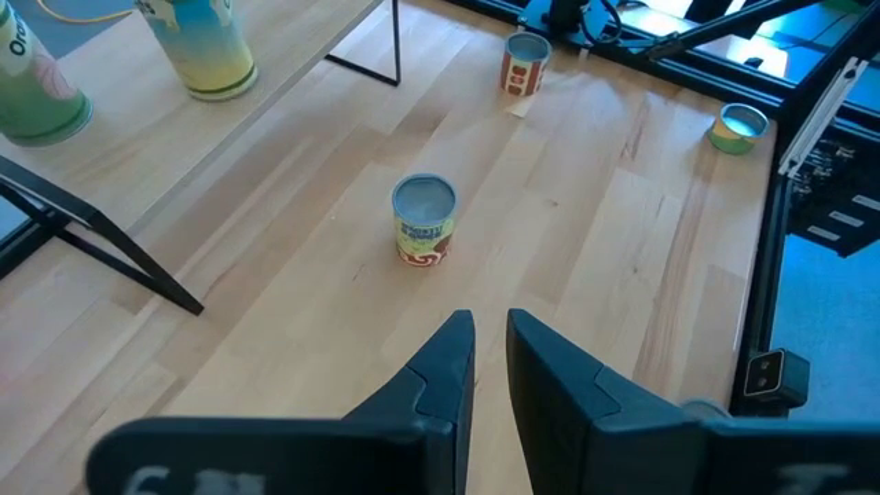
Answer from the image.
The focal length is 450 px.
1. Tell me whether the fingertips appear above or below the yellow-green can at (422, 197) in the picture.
Below
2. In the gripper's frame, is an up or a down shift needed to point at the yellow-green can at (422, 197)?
Down
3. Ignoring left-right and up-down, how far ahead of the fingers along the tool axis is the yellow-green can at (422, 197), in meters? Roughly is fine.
0.34 meters
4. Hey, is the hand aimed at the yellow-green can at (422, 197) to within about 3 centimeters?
No
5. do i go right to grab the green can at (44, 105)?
No
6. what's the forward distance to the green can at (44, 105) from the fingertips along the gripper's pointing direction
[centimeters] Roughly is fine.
27 centimeters
